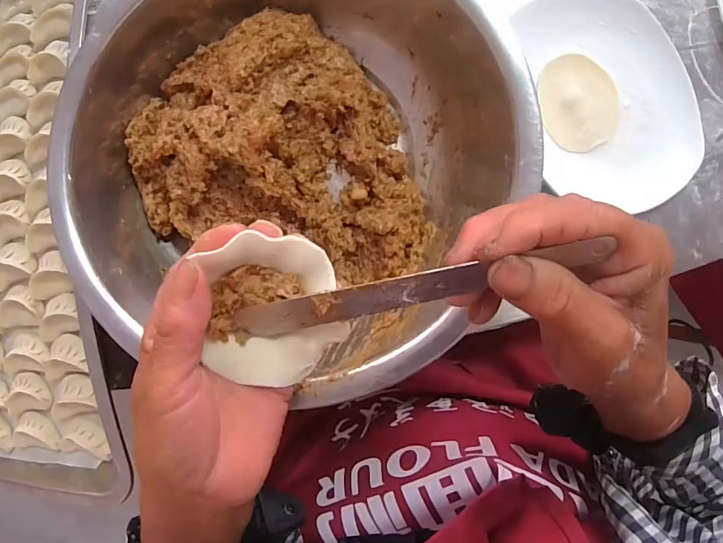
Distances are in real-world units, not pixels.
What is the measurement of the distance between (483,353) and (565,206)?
229 mm

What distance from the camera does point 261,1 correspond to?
0.914 feet

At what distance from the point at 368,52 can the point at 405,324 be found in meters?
0.188

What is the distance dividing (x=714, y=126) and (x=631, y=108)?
10.6 cm

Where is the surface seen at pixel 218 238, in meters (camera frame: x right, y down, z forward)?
(-0.055, -0.012, 0.168)

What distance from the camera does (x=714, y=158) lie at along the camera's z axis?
0.996 ft

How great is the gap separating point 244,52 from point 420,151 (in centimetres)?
13.3

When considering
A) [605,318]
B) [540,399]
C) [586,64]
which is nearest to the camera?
[605,318]

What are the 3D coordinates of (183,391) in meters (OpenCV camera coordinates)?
(-0.067, 0.046, 0.160)

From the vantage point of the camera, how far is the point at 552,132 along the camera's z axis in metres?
0.292

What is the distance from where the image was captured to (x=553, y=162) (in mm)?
296

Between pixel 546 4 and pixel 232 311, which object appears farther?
pixel 546 4

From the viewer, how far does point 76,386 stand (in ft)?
0.946

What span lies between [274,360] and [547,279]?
0.387ft

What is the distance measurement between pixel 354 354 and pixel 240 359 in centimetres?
7.0

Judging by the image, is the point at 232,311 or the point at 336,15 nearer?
the point at 232,311

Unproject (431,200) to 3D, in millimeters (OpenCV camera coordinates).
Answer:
(46, -46, 296)

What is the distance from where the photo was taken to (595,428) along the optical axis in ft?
0.794

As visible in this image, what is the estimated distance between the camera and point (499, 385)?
0.343 metres

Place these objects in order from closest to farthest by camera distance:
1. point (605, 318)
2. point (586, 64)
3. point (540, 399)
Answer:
1. point (605, 318)
2. point (540, 399)
3. point (586, 64)

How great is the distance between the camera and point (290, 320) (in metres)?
0.192

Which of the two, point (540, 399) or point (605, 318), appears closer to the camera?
point (605, 318)

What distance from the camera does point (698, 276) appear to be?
1.828 ft
